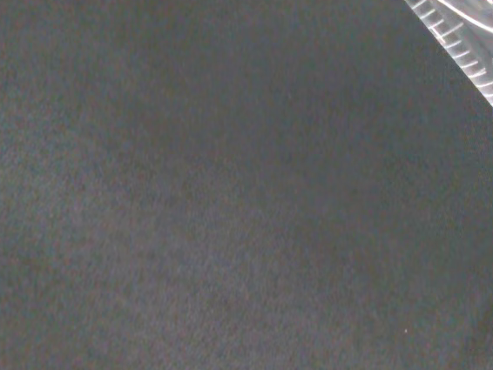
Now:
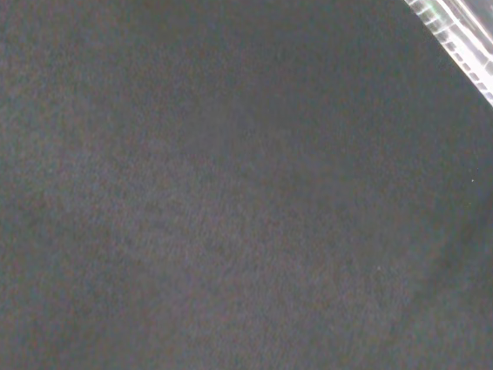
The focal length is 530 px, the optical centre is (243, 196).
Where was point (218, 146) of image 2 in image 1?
[225, 191]
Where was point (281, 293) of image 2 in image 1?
[294, 357]
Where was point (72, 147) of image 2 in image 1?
[75, 191]
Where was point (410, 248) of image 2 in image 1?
[441, 308]
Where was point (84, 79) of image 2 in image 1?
[90, 122]
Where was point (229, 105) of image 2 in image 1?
[237, 148]
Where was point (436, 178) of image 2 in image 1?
[467, 228]
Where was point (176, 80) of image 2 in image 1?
[183, 122]
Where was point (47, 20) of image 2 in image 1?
[58, 65]
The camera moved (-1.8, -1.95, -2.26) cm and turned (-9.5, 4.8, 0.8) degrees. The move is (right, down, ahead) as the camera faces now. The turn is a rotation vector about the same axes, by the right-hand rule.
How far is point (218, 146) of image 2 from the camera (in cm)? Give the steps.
In image 1: (225, 191)
Lens distortion: small
Corrected for the turn = (225, 191) rotated by (9.5, -4.8, -0.8) degrees = (179, 102)
Parallax in y = 102 - 146 = -44 px
Pixels from centre = 102 - 196 = -94 px
Depth = (focal length × move down - pixels from centre × move ahead) / parallax = (530 × (-1.95) - (-94) × (-2.26)) / (-44) = (-1033.5 - 212.44) / (-44) = -1245.94 / (-44) = 28.3 cm
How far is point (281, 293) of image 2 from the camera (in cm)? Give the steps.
In image 1: (294, 357)
Lens distortion: small
Corrected for the turn = (294, 357) rotated by (9.5, -4.8, -0.8) degrees = (250, 264)
Parallax in x = 250 - 281 = -31 px
Pixels from centre = 250 - 243 = 7 px
Depth = (focal length × move right - pixels from centre × move ahead) / parallax = (530 × (-1.8) - 7 × (-2.26)) / (-31) = (-954 - (-15.82)) / (-31) = -938.18 / (-31) = 30.3 cm
